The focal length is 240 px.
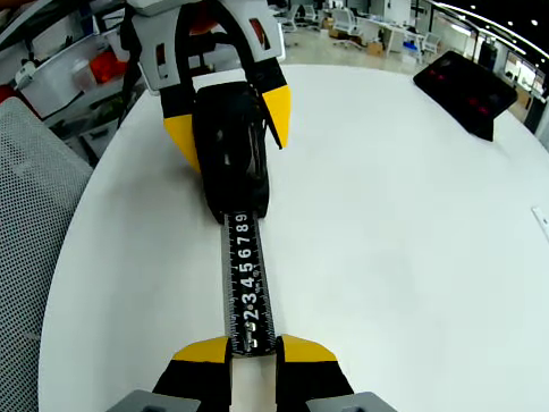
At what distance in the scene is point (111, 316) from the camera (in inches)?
4.98

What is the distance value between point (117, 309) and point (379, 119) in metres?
0.349

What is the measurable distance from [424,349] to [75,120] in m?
1.904

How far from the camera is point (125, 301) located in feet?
0.443

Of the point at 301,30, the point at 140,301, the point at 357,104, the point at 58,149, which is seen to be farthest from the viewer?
the point at 301,30

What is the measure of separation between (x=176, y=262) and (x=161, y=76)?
0.437 feet

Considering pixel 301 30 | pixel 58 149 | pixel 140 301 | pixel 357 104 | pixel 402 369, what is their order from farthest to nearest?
pixel 301 30 → pixel 357 104 → pixel 58 149 → pixel 140 301 → pixel 402 369

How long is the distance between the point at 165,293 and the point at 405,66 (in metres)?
4.034

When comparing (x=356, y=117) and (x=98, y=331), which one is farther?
(x=356, y=117)

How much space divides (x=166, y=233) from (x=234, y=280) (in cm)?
7.7

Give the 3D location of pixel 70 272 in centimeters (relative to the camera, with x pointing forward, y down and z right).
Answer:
(14.5, 5.5, -17.3)

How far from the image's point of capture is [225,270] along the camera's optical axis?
0.502 ft

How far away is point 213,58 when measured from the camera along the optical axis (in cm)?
85.7

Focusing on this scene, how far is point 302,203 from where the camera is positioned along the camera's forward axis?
0.191 metres

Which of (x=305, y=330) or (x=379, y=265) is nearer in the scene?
(x=305, y=330)

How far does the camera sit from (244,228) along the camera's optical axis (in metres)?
0.157

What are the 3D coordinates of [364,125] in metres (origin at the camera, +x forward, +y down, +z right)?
(0.274, -0.101, 0.113)

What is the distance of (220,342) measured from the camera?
0.298 feet

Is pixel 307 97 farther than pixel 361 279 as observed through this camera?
Yes

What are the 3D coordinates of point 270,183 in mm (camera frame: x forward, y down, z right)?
(207, -20, -3)

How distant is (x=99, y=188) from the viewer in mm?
214

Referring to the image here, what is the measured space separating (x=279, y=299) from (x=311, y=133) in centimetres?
18.5

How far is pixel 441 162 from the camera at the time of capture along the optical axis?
230 millimetres
